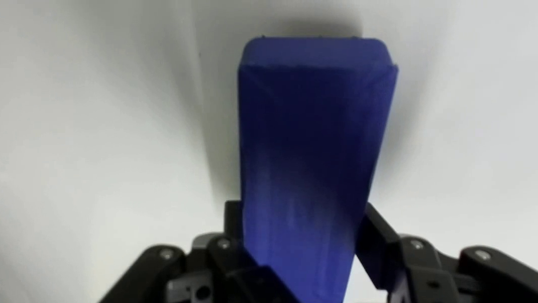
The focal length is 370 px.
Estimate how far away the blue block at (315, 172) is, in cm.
14.2
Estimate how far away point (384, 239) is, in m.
0.132
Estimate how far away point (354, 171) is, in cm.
14.0
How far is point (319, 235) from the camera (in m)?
0.159
